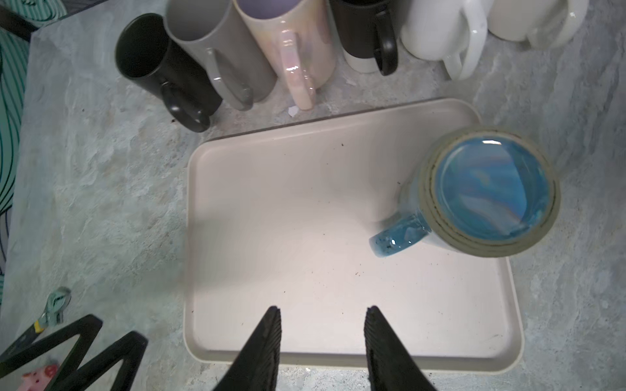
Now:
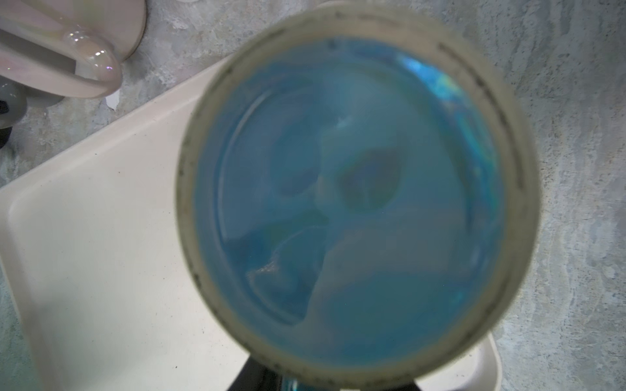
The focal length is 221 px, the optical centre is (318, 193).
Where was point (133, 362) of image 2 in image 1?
[255, 280]
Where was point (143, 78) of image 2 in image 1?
[317, 104]
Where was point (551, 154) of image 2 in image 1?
[574, 220]
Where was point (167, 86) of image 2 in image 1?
[332, 113]
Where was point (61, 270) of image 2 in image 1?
[224, 204]
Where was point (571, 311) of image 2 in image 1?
[576, 324]
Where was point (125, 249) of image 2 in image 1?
[273, 202]
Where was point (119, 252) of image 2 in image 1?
[269, 203]
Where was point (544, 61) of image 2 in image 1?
[576, 164]
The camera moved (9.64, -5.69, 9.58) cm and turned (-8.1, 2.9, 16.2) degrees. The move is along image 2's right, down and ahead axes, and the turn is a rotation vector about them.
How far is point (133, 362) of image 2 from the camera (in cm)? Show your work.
In image 1: (255, 280)
Lens distortion: small, but non-square pixels can throw off triangulation
Depth ~ 19.6 cm
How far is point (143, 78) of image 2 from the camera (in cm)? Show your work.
In image 1: (317, 104)
Lens distortion: small, but non-square pixels can throw off triangulation
Depth ~ 18.7 cm
